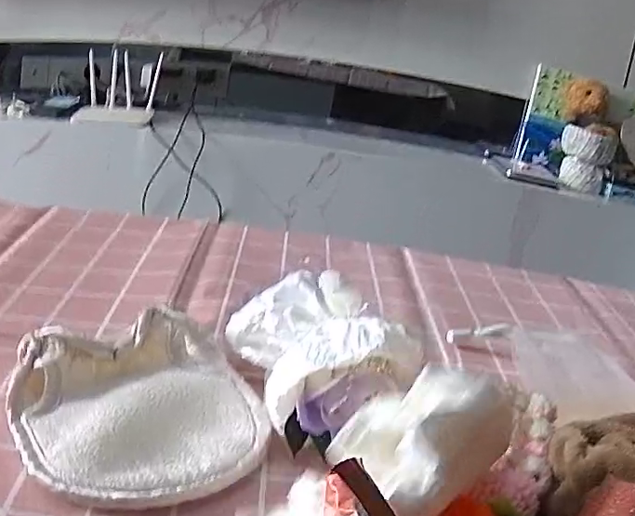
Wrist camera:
camera depth of point <201, 276>: 0.53 metres.
sensor-to-point <544, 154> distance: 1.78 metres.
camera-to-point <627, 162> distance: 1.70 metres.
how much farther point <22, 174> is than point <457, 293>: 1.02 metres.
distance from camera to point <392, 114>: 1.80 metres.
